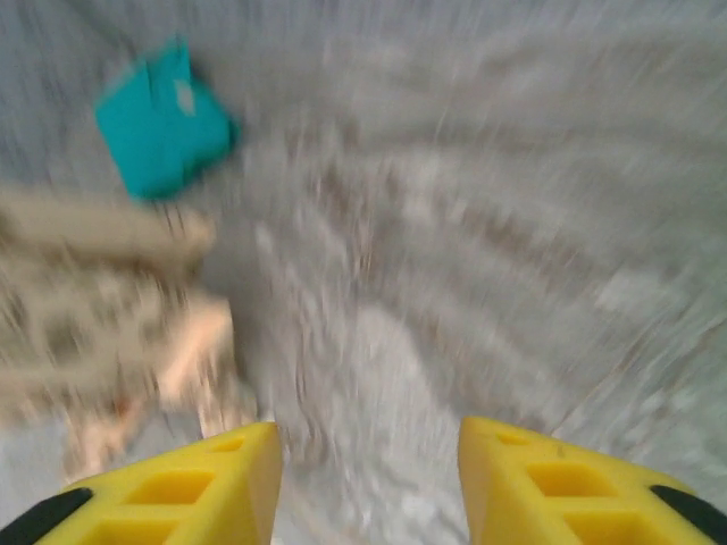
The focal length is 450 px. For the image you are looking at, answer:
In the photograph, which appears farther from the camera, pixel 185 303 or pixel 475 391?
pixel 185 303

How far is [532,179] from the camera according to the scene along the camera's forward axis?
1.179 ft

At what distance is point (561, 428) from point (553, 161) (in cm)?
20.7

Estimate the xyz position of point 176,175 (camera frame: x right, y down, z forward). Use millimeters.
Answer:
(-208, -108, 487)

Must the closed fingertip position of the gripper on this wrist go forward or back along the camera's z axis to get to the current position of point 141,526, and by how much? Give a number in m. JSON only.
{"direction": "back", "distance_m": 0.035}

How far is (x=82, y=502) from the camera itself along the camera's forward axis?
0.202 ft

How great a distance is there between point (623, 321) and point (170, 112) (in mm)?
517

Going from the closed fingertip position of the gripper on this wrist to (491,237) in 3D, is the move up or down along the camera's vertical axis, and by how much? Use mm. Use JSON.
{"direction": "up", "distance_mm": 63}

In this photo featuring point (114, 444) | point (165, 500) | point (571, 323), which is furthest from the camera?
point (114, 444)

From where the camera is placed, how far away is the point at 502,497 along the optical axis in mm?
66

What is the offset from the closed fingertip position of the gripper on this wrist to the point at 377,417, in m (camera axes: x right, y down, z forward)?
(0.008, 0.071, 0.233)

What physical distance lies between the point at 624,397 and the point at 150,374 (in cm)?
34.2

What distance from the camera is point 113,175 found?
0.57 metres

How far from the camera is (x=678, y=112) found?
1.108 ft

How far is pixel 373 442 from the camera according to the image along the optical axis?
1.049 feet

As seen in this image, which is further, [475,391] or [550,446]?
[475,391]

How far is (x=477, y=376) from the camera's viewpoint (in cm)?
31.4

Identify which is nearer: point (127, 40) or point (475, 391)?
point (475, 391)

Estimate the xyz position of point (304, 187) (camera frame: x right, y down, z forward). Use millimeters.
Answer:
(-60, -85, 444)

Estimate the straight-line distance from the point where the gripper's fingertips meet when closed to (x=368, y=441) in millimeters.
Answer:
244

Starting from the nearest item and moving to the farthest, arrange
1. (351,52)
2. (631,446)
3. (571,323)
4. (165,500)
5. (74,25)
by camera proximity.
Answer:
(165,500) → (631,446) → (571,323) → (351,52) → (74,25)

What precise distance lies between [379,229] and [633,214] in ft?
0.64

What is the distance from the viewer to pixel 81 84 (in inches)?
27.72

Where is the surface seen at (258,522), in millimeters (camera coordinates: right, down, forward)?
(-19, 44, 78)

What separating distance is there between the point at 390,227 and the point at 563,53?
0.22m

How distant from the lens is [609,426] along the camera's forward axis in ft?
0.90

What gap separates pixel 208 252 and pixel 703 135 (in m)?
0.44
